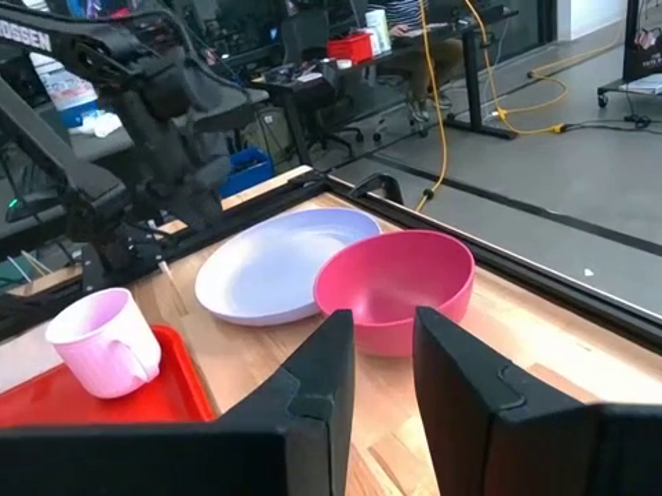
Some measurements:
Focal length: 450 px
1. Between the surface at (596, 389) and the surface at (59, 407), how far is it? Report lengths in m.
0.52
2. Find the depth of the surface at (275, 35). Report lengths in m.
3.65
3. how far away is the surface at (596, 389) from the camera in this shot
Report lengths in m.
0.34
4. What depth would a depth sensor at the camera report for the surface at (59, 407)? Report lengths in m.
0.48
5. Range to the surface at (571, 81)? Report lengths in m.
3.98
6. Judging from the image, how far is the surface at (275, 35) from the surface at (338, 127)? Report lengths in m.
0.90
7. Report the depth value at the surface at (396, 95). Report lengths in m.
3.85
